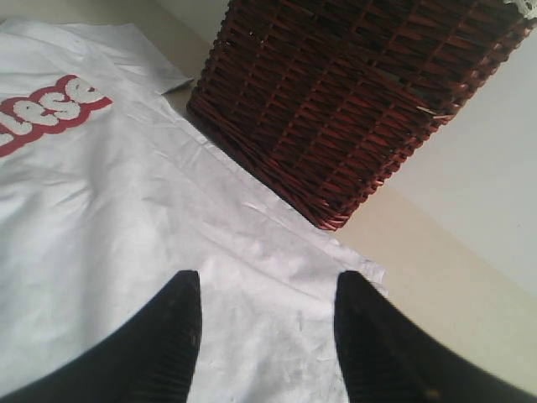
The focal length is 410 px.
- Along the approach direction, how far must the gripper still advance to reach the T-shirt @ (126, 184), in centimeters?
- Moving straight along its axis, the tool tip reaches the level of the T-shirt @ (126, 184) after 28.4 centimeters.
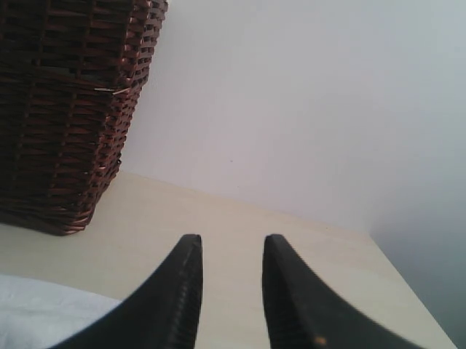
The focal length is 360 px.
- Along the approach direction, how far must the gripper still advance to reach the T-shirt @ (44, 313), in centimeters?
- Moving straight along its axis, the tool tip reaches the level of the T-shirt @ (44, 313) after 16.7 centimeters.
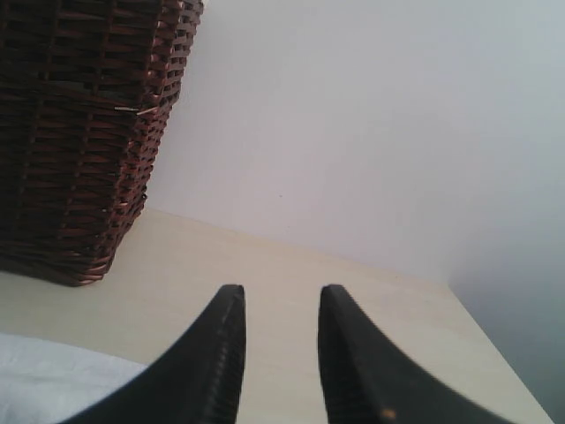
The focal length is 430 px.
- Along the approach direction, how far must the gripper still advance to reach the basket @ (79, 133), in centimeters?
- Moving straight along its axis, the tool tip reaches the level of the basket @ (79, 133) after 30.4 centimeters.
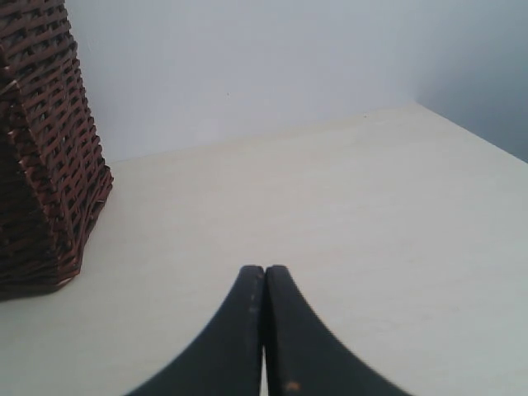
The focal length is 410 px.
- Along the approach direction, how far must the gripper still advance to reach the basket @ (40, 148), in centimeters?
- Moving straight along its axis, the tool tip reaches the level of the basket @ (40, 148) after 24.6 centimeters.
